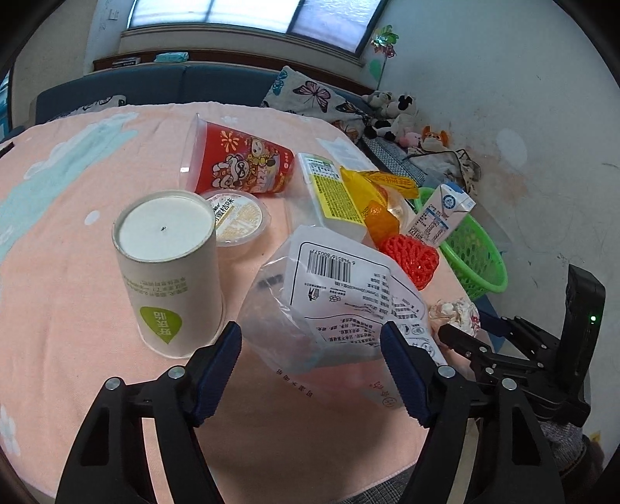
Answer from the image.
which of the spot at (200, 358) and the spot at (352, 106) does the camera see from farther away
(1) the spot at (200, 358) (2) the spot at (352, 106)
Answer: (2)
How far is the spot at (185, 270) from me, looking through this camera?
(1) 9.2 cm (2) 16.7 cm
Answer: (1)
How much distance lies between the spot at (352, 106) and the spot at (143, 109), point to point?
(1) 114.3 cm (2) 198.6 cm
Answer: (1)
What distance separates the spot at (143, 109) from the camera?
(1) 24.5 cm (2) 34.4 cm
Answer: (2)
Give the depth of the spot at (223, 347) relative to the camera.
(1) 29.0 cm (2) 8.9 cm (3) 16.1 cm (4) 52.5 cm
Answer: (2)
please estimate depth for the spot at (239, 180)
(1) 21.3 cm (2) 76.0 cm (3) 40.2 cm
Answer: (1)
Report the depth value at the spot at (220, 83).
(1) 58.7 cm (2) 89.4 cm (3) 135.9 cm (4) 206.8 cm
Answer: (2)
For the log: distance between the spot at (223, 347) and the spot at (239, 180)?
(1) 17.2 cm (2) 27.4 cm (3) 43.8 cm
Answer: (1)
